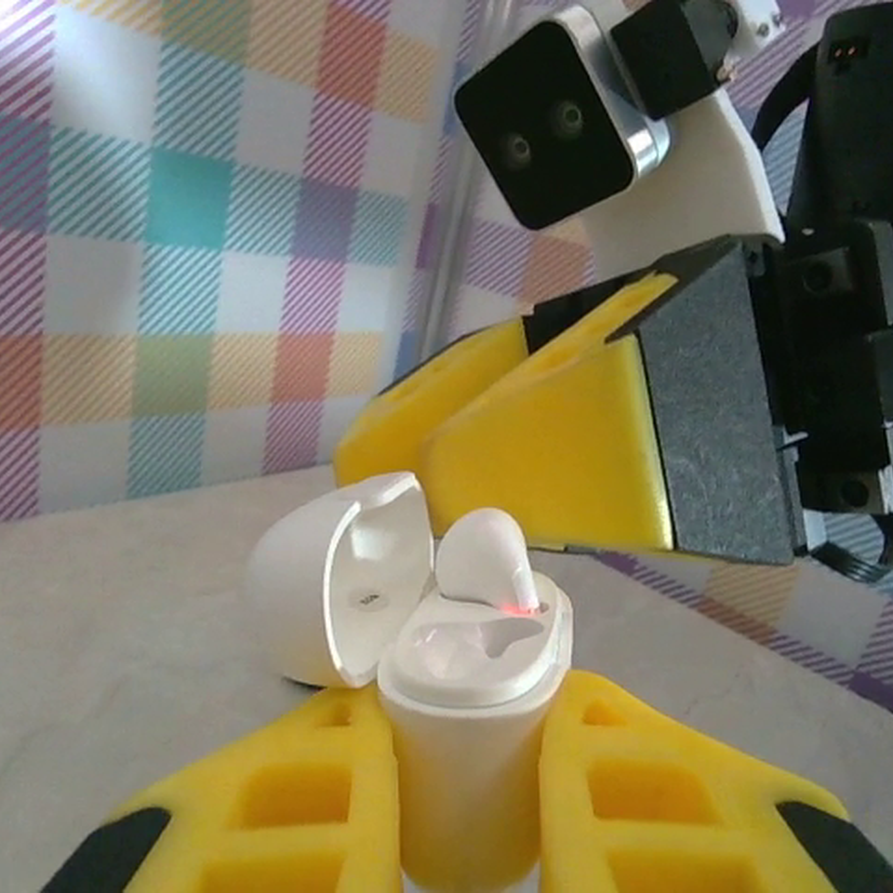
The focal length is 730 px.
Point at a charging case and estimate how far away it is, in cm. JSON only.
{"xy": [307, 594], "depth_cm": 7.8}
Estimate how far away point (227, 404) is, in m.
0.828
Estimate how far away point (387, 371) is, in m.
1.032
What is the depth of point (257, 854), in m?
0.055
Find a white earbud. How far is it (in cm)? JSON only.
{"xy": [480, 566], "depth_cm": 9.6}
